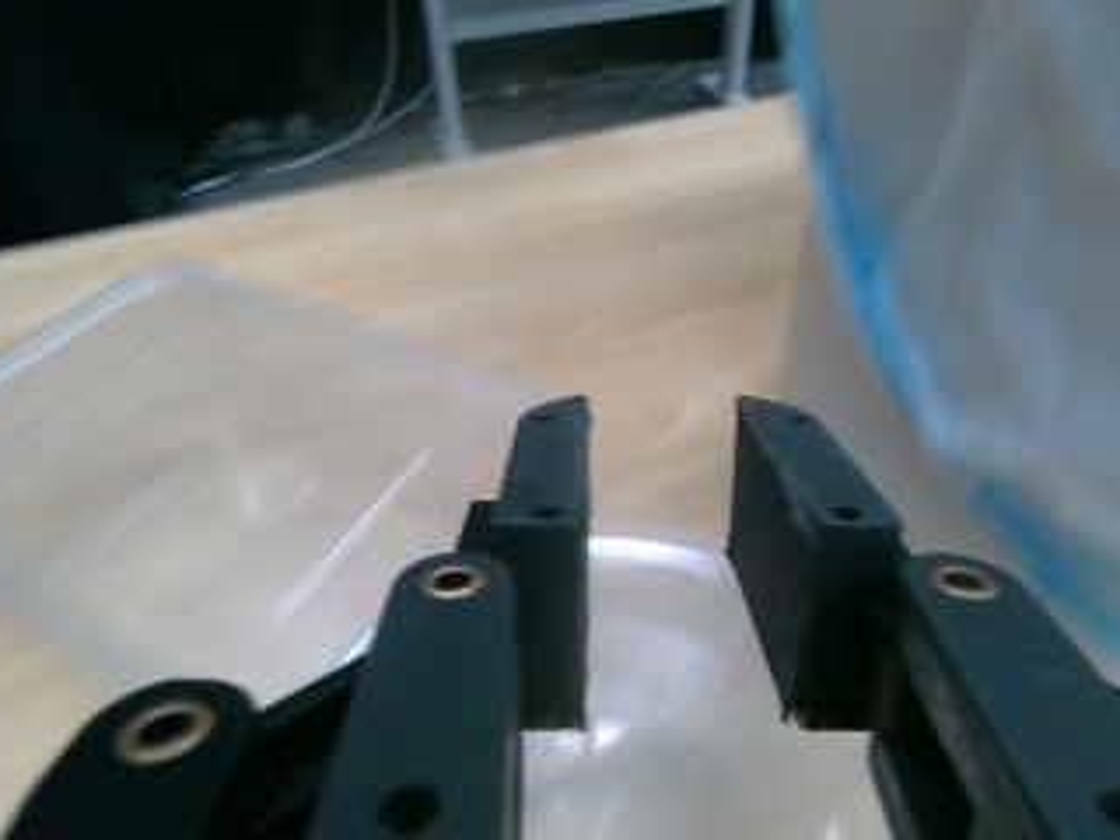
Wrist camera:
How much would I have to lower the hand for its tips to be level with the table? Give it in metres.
0.125

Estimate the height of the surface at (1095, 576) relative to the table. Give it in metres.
0.071

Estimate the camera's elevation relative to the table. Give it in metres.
0.212

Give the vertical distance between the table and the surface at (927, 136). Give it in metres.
0.136

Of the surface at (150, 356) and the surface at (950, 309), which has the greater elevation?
surface at (950, 309)

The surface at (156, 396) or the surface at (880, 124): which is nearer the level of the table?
surface at (156, 396)

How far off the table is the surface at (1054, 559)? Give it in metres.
0.069

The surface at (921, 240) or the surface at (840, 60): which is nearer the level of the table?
surface at (921, 240)

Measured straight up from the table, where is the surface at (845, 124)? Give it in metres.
0.131

